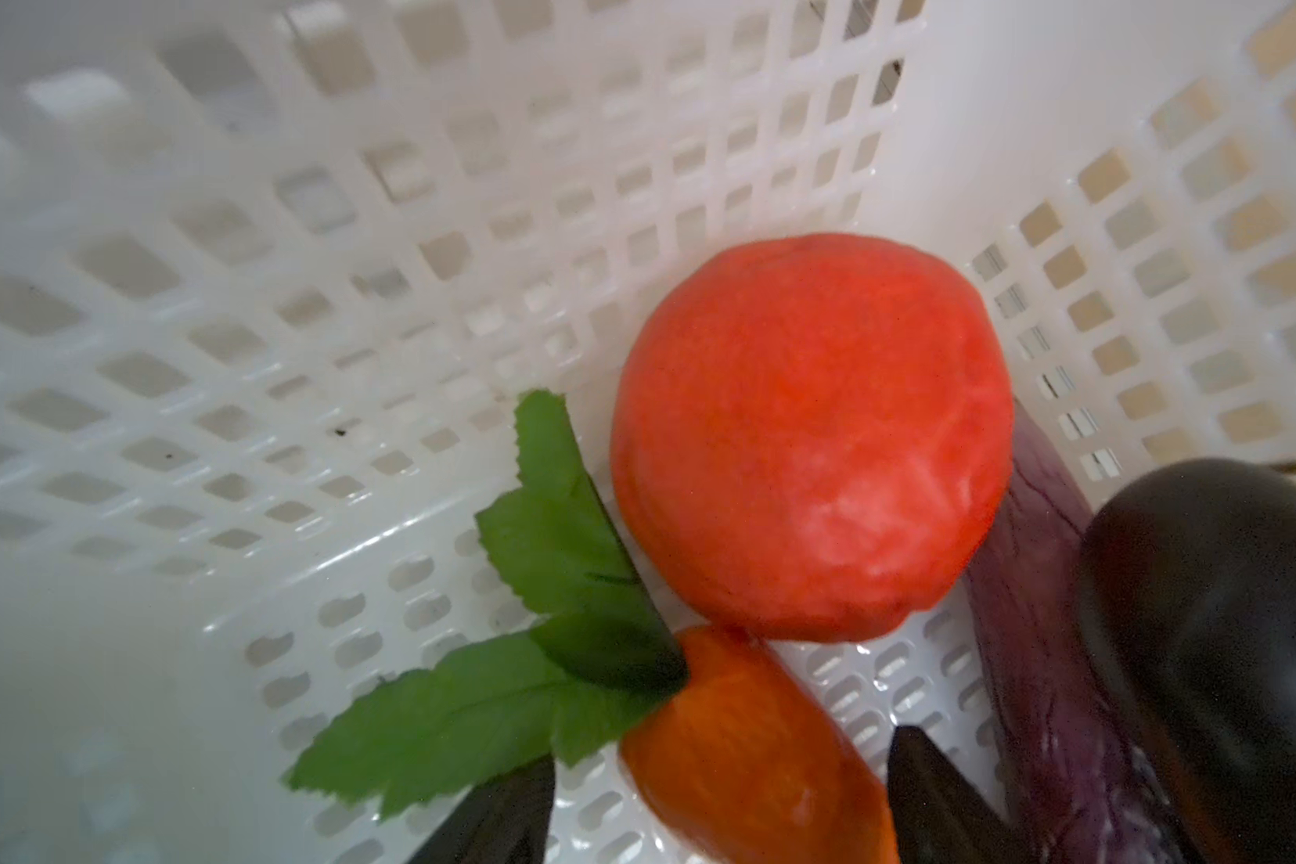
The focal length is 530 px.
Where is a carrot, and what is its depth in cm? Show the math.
Position in the image: (749, 771)
Endpoints: (714, 858), (847, 739)
Apparent size = sqrt((847 - 714)^2 + (858 - 739)^2) = 178 px
Physical size: about 3.2 cm
Distance = focal length * physical size / apparent size = 530 * 3.2 / 178 = 9.5 cm
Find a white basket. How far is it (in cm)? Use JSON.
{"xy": [311, 223], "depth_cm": 6.7}
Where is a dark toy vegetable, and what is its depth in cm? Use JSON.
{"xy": [1271, 650], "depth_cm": 6.8}
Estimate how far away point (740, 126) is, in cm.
9.0
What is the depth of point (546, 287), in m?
0.095
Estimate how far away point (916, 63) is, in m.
0.097
